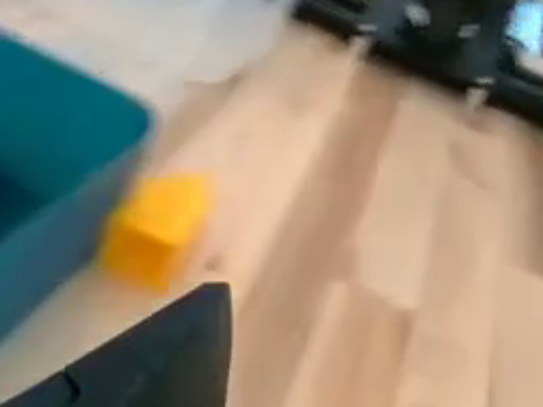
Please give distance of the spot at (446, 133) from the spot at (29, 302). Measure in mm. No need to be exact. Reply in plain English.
Approximately 345 mm.
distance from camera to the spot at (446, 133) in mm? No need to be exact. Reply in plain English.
Maybe 525 mm.
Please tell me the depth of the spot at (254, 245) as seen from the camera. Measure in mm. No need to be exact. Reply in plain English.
Its depth is about 364 mm.
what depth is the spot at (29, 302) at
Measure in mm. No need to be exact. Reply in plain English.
283 mm.
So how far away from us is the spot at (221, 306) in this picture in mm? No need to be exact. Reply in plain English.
98 mm, roughly.
